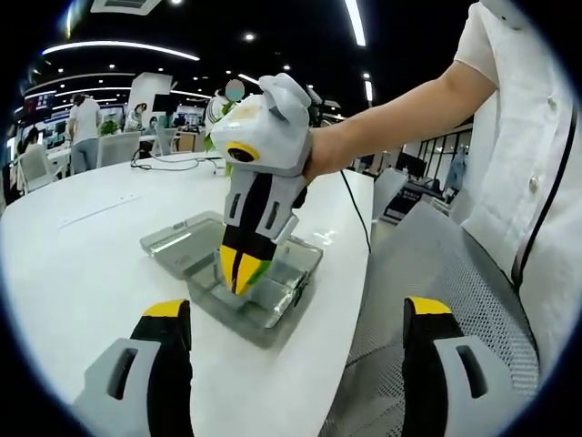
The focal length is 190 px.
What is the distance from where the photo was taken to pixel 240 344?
0.164 m

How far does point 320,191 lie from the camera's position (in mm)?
792

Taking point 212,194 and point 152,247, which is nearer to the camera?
point 152,247

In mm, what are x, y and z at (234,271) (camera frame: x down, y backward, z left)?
(53, -179, 60)

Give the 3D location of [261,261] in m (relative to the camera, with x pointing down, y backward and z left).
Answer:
(0.040, -0.170, 0.030)

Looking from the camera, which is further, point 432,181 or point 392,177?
point 432,181

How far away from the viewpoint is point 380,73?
2.939 meters

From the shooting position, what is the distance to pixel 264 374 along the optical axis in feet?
0.451

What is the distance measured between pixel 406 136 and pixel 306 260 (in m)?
0.227

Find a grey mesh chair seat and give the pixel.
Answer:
[400, 274]

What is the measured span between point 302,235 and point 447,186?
2883 millimetres

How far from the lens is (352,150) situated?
0.208 metres

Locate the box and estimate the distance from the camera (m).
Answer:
[296, 264], 0.299 m

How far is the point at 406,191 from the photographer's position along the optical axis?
8.559 ft

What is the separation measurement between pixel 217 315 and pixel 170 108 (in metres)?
4.265

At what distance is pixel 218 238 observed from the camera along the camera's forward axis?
29.0 cm

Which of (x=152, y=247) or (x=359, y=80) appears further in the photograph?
(x=359, y=80)

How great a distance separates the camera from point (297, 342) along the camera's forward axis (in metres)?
0.181

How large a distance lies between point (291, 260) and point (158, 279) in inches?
8.13
